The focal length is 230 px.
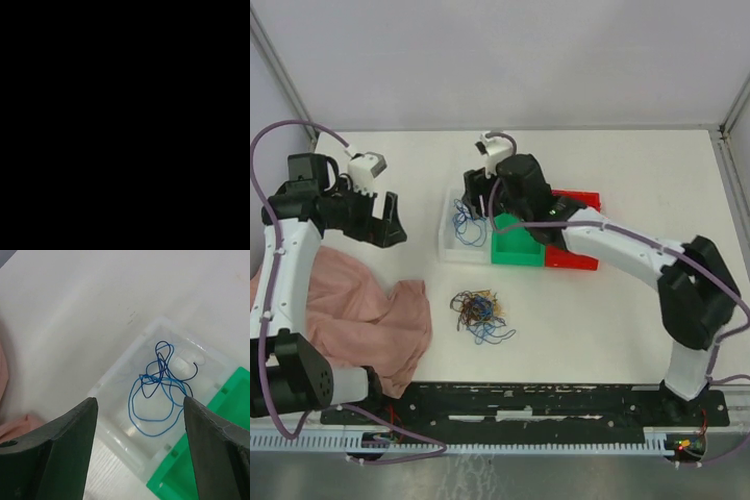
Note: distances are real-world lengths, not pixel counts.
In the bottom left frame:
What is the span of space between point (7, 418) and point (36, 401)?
5.7 cm

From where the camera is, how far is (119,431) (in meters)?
0.335

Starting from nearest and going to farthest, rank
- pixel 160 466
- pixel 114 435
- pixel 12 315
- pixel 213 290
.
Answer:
pixel 160 466 < pixel 114 435 < pixel 213 290 < pixel 12 315

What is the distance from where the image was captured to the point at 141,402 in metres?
0.341

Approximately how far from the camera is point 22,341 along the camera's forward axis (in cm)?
43.6

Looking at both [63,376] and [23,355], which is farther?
[23,355]

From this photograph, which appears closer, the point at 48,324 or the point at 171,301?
the point at 171,301

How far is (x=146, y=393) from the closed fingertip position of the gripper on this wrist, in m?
0.195

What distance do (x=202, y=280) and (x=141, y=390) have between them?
222 millimetres

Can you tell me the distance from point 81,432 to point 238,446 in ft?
0.237

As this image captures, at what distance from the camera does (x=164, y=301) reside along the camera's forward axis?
387 mm

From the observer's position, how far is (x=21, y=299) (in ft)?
1.533

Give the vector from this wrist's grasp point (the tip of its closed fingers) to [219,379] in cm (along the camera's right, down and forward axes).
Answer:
(9.9, -1.2, 10.1)

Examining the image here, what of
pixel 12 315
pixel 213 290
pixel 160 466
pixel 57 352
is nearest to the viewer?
pixel 160 466

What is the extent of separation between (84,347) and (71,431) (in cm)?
31.4

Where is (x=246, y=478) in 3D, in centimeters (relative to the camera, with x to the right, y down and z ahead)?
(3.3, 2.8, 5.8)

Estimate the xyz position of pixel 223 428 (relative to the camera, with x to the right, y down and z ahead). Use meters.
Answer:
(0.040, 0.022, 0.088)

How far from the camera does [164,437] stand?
12.49 inches

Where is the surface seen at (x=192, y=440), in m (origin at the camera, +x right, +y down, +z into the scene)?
(0.038, 0.037, 0.122)

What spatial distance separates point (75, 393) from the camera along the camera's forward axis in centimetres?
37.7

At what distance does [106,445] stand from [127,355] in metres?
0.127

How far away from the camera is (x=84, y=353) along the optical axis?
1.295ft

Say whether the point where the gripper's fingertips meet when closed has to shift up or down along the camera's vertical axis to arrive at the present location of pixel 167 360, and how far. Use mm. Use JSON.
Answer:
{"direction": "up", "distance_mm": 40}

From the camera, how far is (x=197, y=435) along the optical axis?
11.1 cm

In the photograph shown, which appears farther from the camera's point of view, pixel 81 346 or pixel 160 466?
pixel 81 346

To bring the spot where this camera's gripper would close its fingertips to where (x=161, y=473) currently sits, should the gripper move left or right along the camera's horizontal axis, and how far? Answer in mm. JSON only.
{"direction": "right", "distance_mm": 31}

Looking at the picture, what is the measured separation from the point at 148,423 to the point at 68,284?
313 millimetres
